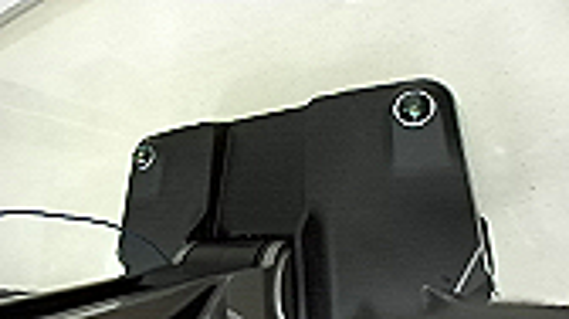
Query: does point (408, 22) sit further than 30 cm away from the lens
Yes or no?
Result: Yes
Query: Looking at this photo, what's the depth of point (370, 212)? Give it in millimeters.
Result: Depth: 435 mm.
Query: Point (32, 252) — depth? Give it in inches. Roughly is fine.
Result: Point (32, 252) sits about 49 in away.
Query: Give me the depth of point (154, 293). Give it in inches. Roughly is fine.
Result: The depth is 10 in.
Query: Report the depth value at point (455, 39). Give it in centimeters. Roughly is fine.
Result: Estimated at 71 cm.
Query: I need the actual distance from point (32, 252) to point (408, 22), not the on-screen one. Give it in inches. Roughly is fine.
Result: 62 in or so.
